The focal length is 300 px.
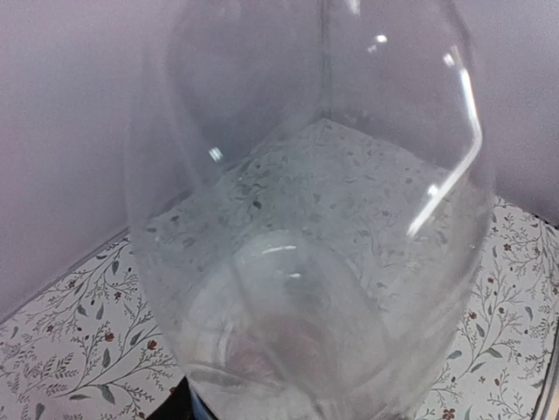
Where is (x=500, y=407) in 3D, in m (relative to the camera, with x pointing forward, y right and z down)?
(0.247, 0.288, 0.259)

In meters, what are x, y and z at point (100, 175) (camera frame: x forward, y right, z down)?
(0.460, -0.309, -0.054)

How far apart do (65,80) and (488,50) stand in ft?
2.514

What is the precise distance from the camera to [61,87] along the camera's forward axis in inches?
13.53

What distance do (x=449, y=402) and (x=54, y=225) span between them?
0.657 meters

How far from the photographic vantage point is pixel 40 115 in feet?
1.106

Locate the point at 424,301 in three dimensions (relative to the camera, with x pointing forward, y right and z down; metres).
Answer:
(0.358, 0.201, 0.130)

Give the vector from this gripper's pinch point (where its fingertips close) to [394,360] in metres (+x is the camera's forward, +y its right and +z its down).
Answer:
(0.219, 0.144, 0.136)

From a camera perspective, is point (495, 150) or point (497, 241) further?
point (495, 150)

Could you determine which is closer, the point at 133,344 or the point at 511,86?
the point at 133,344

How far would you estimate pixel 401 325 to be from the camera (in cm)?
33.7

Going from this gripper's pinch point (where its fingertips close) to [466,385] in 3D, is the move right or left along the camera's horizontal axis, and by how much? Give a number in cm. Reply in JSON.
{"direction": "right", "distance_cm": 24.4}

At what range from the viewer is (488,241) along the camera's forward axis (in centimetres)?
44.8

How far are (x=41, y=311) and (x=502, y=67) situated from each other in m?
0.990

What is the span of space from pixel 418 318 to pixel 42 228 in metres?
0.607

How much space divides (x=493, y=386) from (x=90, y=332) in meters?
0.582

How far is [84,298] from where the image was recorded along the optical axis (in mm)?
413

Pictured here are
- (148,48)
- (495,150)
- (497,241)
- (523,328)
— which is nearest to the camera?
(523,328)

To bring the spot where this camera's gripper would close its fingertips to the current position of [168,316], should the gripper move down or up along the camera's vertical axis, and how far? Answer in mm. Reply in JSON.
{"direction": "down", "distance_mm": 105}

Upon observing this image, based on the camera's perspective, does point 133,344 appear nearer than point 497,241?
Yes

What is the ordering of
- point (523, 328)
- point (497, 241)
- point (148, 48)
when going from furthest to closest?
1. point (497, 241)
2. point (148, 48)
3. point (523, 328)

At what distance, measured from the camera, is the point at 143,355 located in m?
0.348

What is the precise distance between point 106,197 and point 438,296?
56.9 centimetres

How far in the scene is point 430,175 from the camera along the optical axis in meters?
0.469

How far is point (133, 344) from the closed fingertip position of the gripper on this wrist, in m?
0.364

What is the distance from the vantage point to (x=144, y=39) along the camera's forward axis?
406mm

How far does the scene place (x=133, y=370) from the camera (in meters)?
0.330
